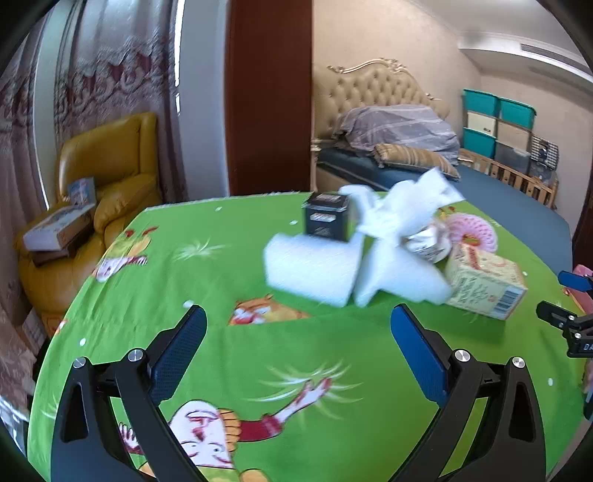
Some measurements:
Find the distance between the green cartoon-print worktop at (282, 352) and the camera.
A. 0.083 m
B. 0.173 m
B.
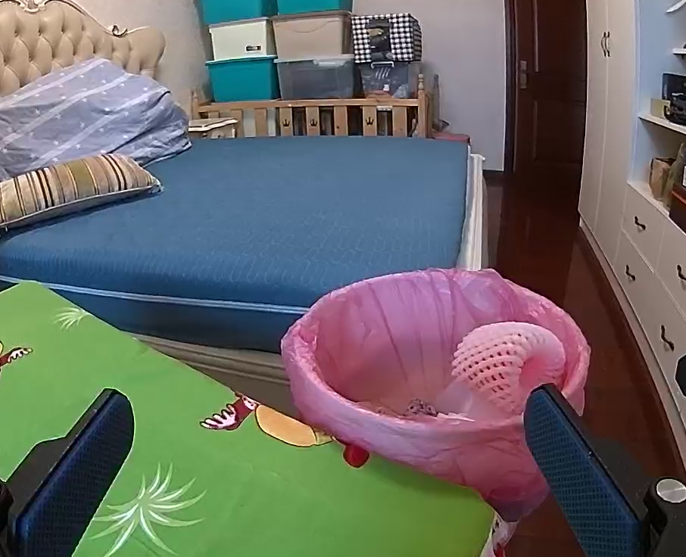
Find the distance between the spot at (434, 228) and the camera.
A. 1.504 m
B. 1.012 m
B.
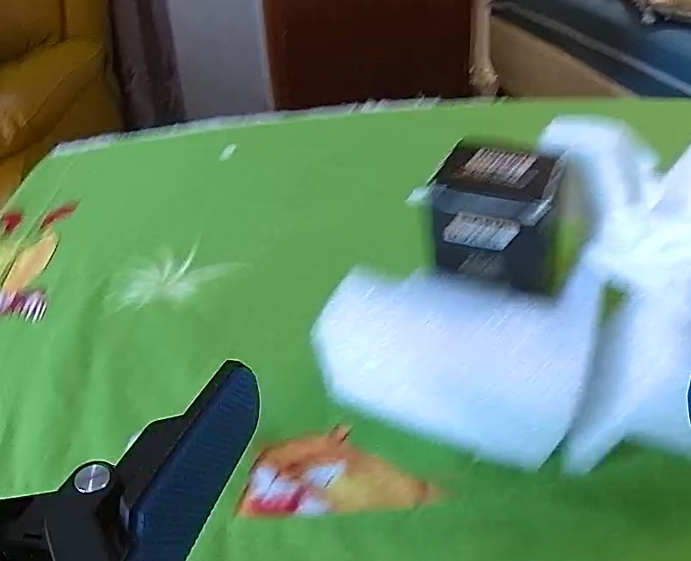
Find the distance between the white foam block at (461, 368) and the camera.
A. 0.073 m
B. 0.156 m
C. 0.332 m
B.
